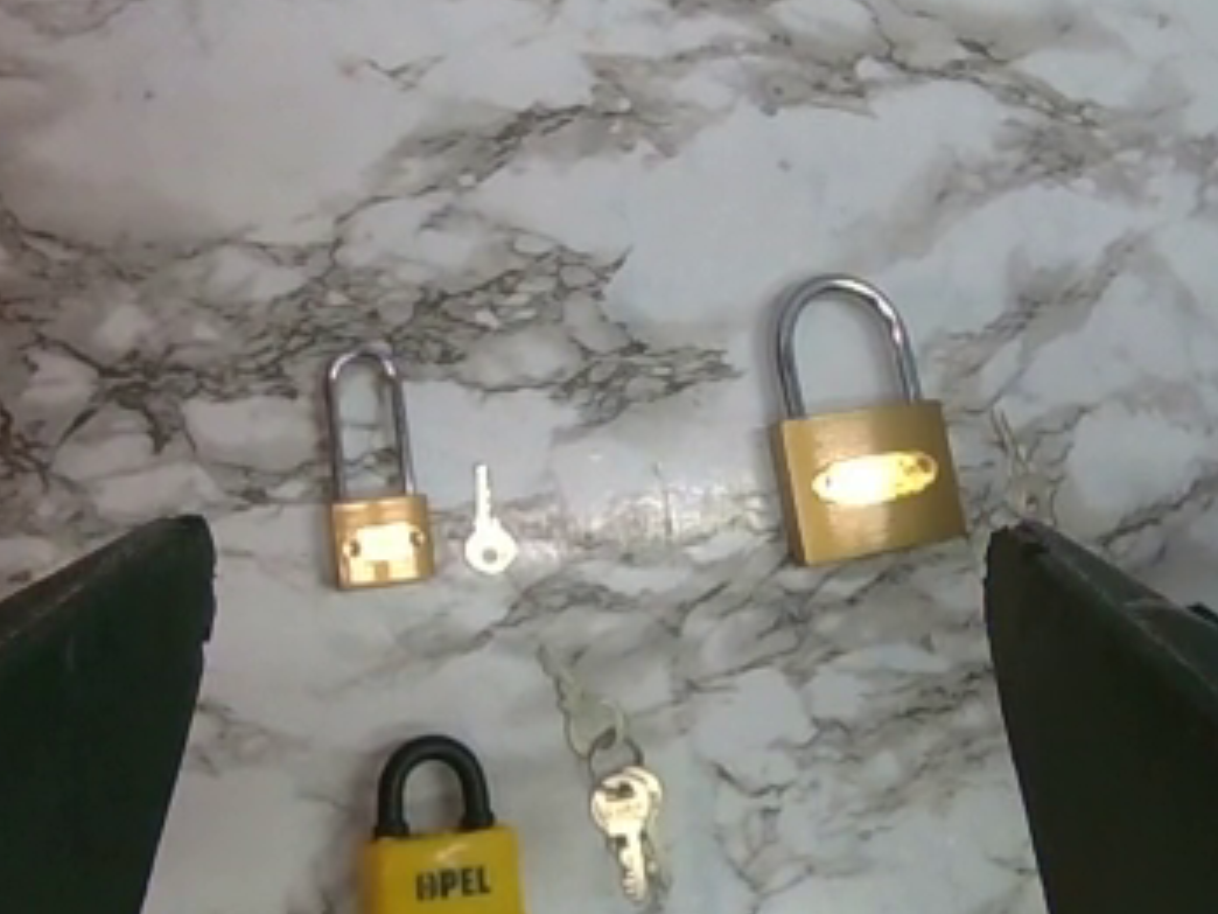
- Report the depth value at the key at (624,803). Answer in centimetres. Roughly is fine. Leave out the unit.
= 43
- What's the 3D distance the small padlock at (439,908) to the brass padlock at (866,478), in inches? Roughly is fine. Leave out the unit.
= 8
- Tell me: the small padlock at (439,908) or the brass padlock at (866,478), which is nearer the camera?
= small padlock
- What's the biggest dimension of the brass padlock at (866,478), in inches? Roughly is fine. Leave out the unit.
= 4
